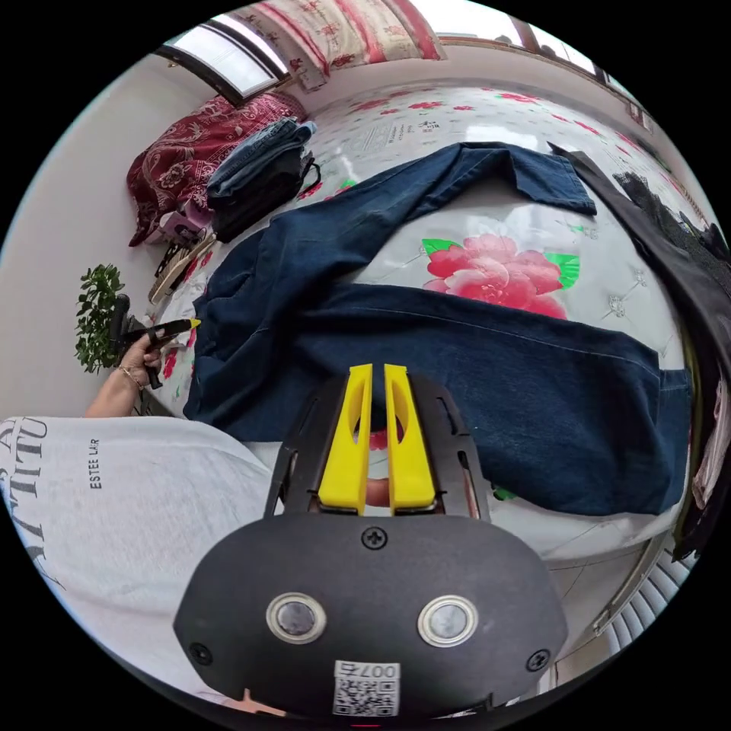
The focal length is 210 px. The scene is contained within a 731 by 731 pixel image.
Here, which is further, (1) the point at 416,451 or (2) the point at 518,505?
(2) the point at 518,505

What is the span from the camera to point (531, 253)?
0.692 ft

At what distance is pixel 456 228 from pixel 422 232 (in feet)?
0.171

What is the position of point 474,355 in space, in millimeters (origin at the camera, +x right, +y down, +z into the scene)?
(125, -20, 221)

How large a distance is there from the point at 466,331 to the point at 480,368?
45 millimetres

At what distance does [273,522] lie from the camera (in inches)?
1.85

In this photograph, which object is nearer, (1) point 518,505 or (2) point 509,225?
(1) point 518,505

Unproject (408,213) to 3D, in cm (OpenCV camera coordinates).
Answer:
(7.5, -26.2, 29.1)

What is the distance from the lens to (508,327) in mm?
209

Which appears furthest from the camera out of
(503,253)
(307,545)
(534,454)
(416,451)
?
(503,253)

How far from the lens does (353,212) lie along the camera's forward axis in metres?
0.306

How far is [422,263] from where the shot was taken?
27.2cm

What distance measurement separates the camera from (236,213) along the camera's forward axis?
18.49 inches

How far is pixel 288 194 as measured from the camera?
45.7 centimetres

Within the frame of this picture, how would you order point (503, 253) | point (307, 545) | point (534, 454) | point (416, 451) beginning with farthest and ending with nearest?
point (503, 253)
point (534, 454)
point (416, 451)
point (307, 545)

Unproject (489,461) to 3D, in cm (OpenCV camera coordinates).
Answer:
(12.9, 8.9, 18.6)

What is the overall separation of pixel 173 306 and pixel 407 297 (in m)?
0.844

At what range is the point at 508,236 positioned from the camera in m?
0.227

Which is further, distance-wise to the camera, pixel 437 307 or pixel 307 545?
pixel 437 307

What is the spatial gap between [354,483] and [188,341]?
0.709 metres

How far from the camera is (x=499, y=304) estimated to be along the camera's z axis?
0.219 metres

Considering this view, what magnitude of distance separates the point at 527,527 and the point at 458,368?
0.668ft

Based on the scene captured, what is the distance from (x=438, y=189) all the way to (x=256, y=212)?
20.43 inches
